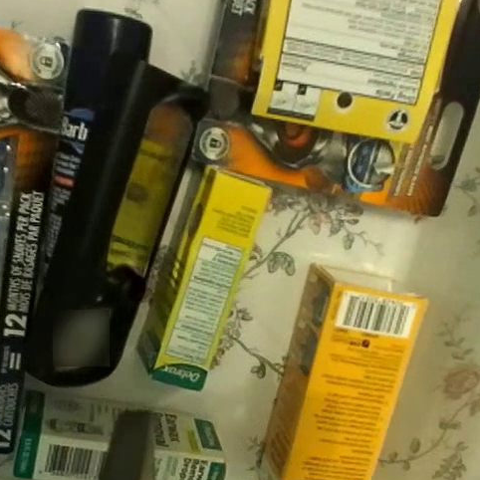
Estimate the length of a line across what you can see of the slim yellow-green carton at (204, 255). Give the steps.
True size ≈ 10.3 cm
Edges: (162, 382), (232, 174)
Apparent size = √((232 - 162)² + (382 - 174)²) = 219 px
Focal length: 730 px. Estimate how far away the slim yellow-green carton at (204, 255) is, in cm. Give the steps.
Depth = focal length × true size / apparent size = 730 × 10.3 / 219 = 34.3 cm
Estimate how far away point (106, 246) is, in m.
0.319
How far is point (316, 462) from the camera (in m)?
0.383
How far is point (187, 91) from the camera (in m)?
0.311
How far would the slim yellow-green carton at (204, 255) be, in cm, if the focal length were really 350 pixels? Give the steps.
Depth = focal length × true size / apparent size = 350 × 10.3 / 219 = 16.5 cm
